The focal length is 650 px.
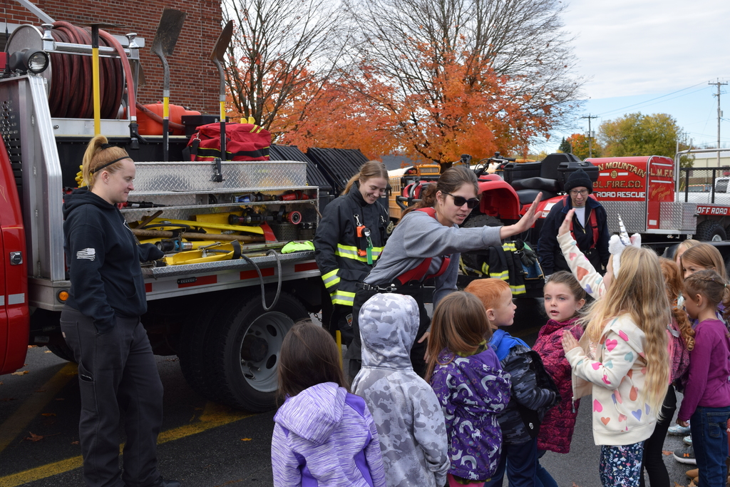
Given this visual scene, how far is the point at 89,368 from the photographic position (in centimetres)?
346

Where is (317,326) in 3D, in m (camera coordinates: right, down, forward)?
(-0.17, 0.30, 2.38)

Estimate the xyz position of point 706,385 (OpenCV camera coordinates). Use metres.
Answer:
(1.79, 0.75, 3.41)

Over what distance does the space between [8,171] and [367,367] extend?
8.93 ft

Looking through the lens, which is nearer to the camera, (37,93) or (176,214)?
(37,93)

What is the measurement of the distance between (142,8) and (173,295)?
11.5 m

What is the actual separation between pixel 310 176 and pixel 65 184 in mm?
2301

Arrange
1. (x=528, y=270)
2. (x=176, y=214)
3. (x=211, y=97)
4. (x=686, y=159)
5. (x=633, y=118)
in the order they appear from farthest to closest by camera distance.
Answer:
(x=633, y=118) → (x=686, y=159) → (x=211, y=97) → (x=528, y=270) → (x=176, y=214)

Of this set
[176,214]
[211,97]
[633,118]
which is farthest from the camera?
[633,118]

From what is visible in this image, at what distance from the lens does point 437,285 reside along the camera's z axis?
403cm

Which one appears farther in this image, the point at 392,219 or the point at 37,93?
the point at 392,219

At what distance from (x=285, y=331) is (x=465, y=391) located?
2.72 meters

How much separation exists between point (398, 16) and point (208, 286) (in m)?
18.5

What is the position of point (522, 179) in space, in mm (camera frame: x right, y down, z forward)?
(2203, -895, 9031)

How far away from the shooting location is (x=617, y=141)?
63.6 metres

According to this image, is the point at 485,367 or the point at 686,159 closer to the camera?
the point at 485,367

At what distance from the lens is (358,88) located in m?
18.7

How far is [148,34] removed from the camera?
14.1 meters

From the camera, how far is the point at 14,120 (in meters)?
4.11

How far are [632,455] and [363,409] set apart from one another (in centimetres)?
152

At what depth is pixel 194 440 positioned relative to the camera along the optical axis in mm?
4625

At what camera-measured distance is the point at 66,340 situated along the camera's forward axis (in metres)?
3.54

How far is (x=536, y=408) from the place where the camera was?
2881 millimetres
